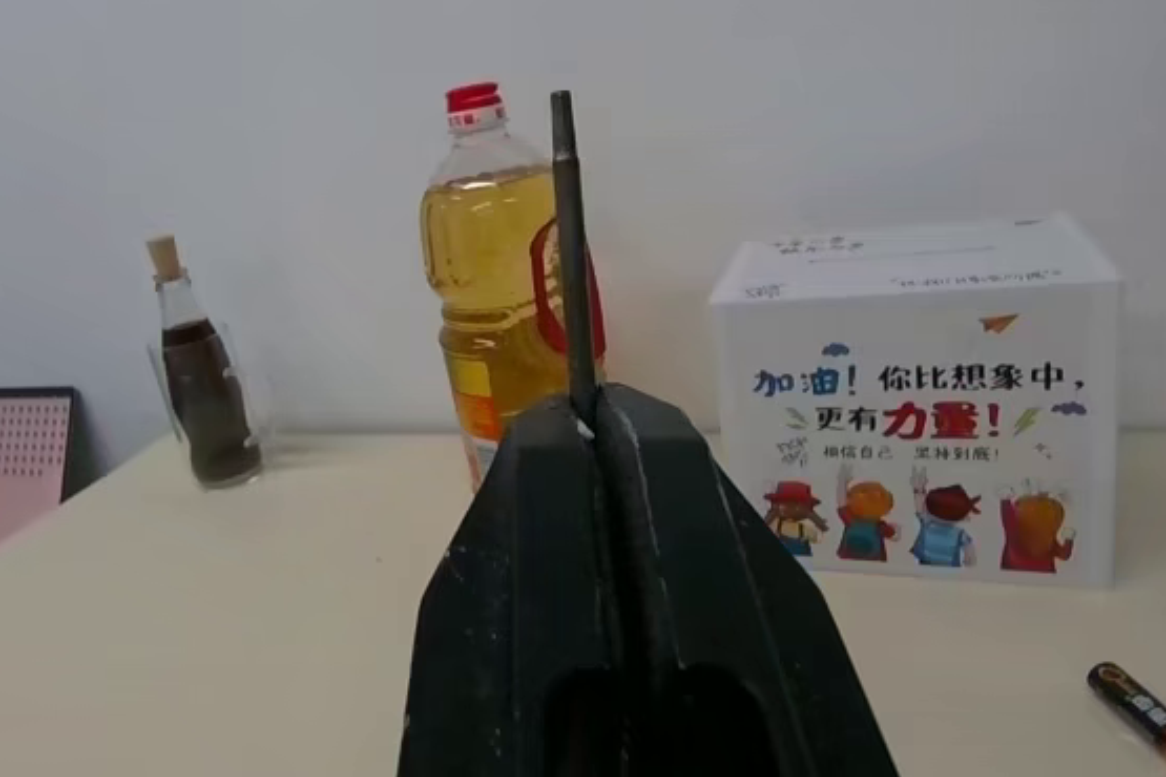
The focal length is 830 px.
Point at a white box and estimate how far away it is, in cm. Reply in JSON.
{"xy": [919, 374], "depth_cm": 37.3}
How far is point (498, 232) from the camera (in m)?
0.467
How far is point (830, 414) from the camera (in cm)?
39.5
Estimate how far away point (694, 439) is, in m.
0.079
